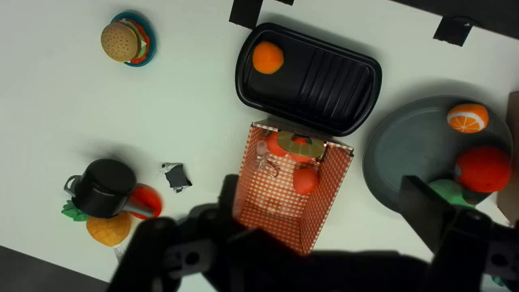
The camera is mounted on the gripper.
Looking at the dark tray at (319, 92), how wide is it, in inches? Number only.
6.0
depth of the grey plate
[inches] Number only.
22.5
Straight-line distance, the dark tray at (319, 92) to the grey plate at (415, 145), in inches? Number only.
8.3
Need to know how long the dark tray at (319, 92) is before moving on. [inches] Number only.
10.2
